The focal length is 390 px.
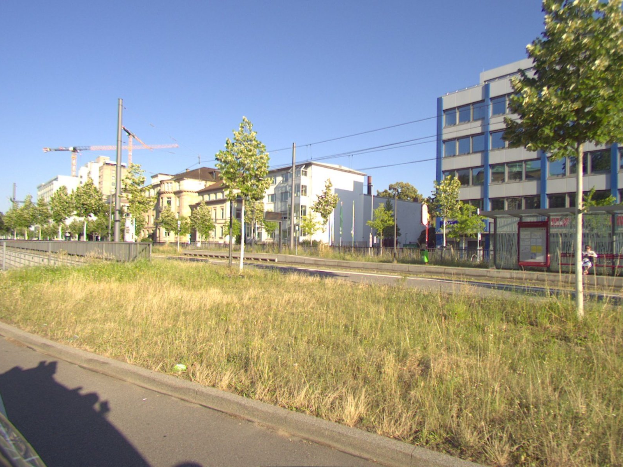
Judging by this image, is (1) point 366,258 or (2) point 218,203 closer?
(1) point 366,258

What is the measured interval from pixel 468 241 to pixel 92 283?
3702 cm

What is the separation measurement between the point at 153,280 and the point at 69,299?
109 inches

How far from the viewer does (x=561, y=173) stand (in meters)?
39.6

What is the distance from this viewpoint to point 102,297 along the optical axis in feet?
30.0

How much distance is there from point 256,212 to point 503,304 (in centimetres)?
3186

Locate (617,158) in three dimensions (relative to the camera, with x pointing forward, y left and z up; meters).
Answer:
(31.70, -24.75, 5.86)

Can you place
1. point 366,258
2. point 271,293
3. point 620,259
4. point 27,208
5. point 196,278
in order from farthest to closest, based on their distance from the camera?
point 27,208 → point 366,258 → point 620,259 → point 196,278 → point 271,293

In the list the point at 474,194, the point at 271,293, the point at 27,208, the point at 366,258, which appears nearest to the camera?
the point at 271,293

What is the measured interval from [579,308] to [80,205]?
2937cm

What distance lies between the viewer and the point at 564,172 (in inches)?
1549

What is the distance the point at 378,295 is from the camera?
8.83m

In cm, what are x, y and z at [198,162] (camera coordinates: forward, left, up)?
(2731, 796, 488)

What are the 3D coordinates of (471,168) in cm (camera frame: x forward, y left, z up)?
(4049, -1656, 656)

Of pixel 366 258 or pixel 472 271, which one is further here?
pixel 366 258

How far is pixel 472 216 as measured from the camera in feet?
120

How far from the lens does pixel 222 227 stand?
2566 inches

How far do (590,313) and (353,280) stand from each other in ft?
21.7

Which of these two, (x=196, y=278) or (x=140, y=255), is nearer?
(x=196, y=278)

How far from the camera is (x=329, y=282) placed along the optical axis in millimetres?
10501

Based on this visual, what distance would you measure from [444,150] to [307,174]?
22.3 metres

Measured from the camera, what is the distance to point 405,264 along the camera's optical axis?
963 inches

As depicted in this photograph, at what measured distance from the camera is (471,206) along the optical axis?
1601 inches
